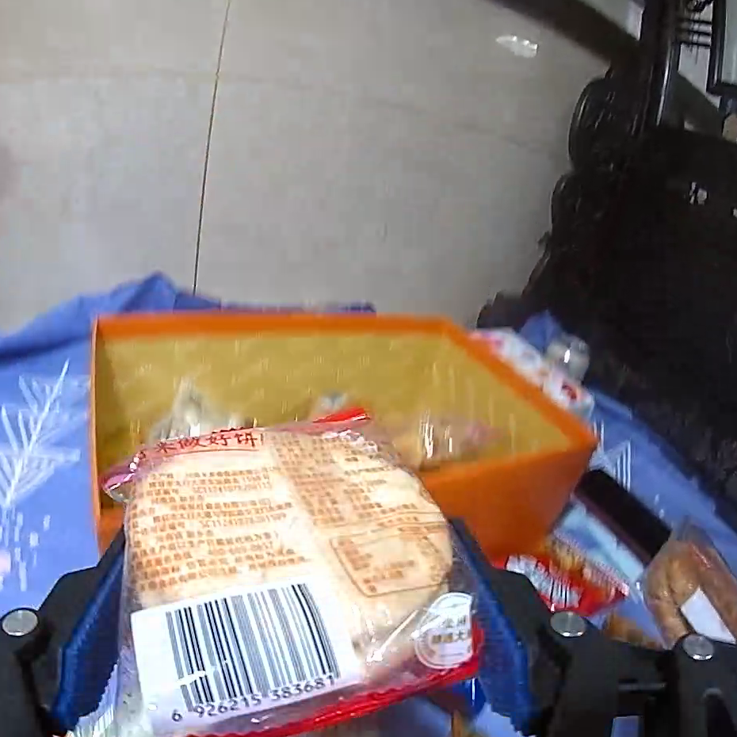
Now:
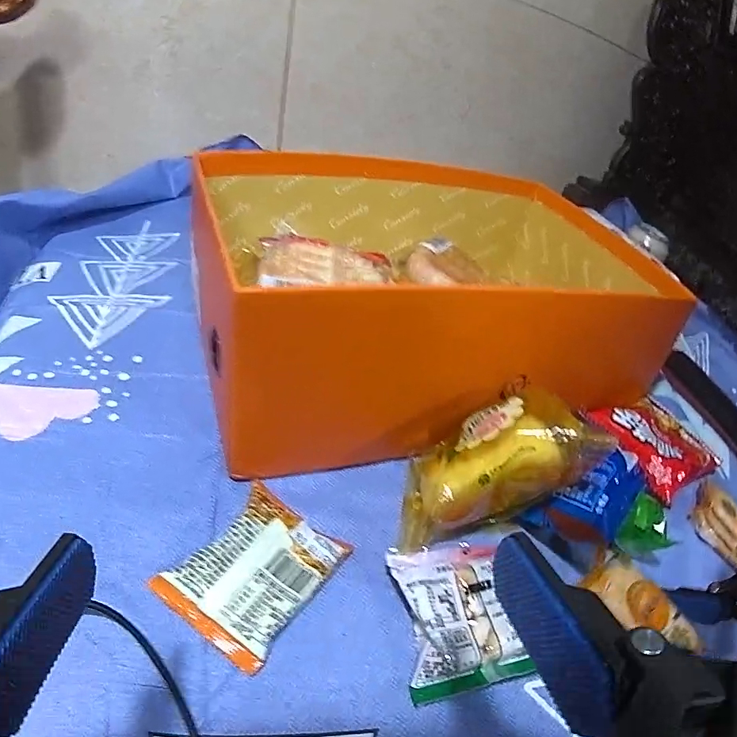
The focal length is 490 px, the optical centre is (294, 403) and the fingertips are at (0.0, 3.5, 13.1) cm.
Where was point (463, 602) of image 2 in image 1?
out of view
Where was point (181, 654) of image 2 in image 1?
out of view
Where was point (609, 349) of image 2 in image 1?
[507, 500]
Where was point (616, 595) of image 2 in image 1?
out of view
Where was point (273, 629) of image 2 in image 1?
out of view
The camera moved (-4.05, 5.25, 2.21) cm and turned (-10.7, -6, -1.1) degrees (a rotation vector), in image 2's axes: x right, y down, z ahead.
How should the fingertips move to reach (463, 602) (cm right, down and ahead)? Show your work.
Match in image 1: out of view, so can't triangulate
Depth by eye ≈ 19.8 cm
Right of the camera ≈ 7.6 cm
Down from the camera ≈ 8.9 cm
Offset = (right, down, depth) - fingertips = (7.6, 8.9, 19.8) - (0.0, 3.5, 13.1) = (7.6, 5.4, 6.7) cm
Between the fingers? no
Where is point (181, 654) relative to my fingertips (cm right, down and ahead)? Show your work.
Match in image 1: out of view, so can't triangulate
Depth by eye ≈ 18.8 cm
Right of the camera ≈ -4.9 cm
Down from the camera ≈ 10.9 cm
Offset = (right, down, depth) - fingertips = (-4.9, 10.9, 18.8) - (0.0, 3.5, 13.1) = (-4.9, 7.4, 5.7) cm
Between the fingers? no
